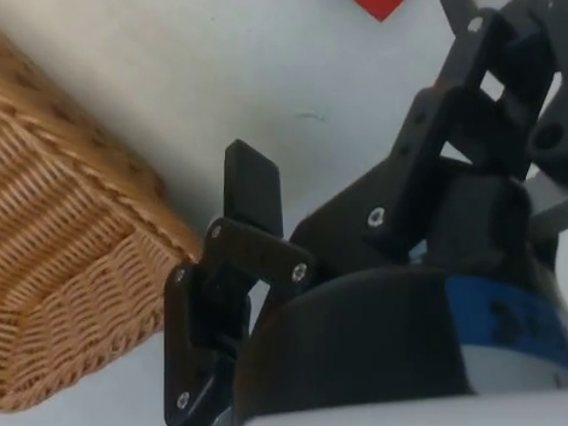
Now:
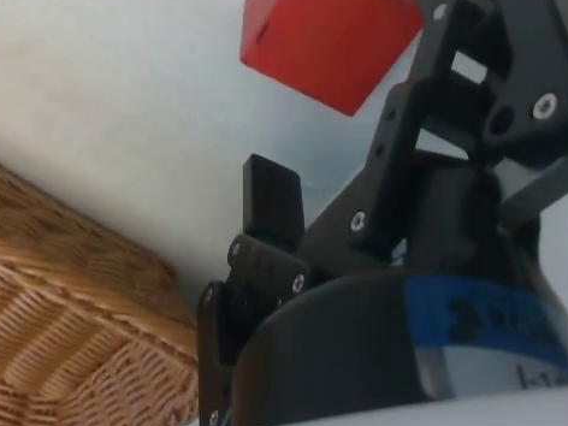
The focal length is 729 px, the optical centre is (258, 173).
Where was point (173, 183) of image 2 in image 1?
[182, 90]
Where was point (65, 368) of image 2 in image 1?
[35, 276]
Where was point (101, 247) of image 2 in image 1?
[104, 143]
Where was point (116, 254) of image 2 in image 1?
[117, 152]
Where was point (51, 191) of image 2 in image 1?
[60, 83]
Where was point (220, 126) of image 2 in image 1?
[239, 37]
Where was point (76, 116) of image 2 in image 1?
[102, 5]
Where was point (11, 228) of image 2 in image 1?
[30, 97]
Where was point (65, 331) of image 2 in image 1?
[46, 233]
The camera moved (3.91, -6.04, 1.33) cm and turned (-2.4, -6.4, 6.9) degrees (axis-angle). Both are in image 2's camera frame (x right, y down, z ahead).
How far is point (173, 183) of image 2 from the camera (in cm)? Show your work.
Match in image 1: (182, 90)
Lens distortion: small
Corrected for the turn = (182, 90) rotated by (2.4, 6.4, -6.9) degrees = (252, 64)
Disparity in y = 64 - 183 = -119 px
Pixels from centre = 64 - 173 = -109 px
Depth = (focal length × move down - pixels from centre × move ahead) / disparity = (729 × (-6.04) - (-109) × 1.33) / (-119) = (-4403.16 - (-144.97)) / (-119) = -4258.19 / (-119) = 35.8 cm
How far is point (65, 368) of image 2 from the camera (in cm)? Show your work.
Match in image 1: (35, 276)
Lens distortion: small
Corrected for the turn = (35, 276) rotated by (2.4, 6.4, -6.9) degrees = (134, 263)
Disparity in y = 263 - 368 = -105 px
Pixels from centre = 263 - 173 = 90 px
Depth = (focal length × move down - pixels from centre × move ahead) / disparity = (729 × (-6.04) - 90 × 1.33) / (-105) = (-4403.16 - 119.7) / (-105) = -4522.86 / (-105) = 43.1 cm
